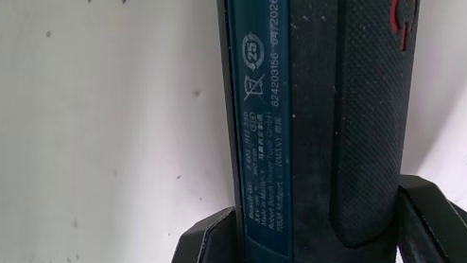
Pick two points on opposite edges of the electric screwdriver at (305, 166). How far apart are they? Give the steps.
True span ≈ 3.5 cm
Endpoints: (234, 166), (399, 166)
Apparent span = 399 − 234 = 165 px
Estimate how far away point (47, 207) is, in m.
0.114
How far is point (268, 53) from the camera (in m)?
0.064
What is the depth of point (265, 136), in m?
0.071
